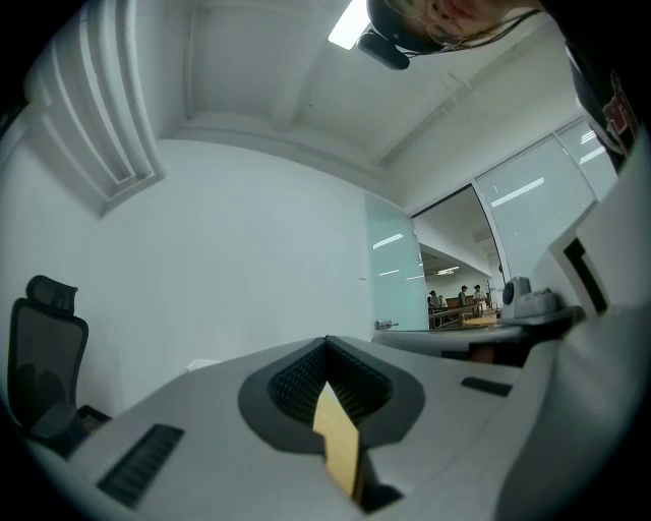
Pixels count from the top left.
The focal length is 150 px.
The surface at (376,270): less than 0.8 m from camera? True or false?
False.
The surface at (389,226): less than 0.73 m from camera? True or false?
False.
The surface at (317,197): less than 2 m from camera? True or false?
True.
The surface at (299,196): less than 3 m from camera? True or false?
True.
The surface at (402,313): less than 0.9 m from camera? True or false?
False.
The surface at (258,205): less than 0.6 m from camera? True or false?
False.
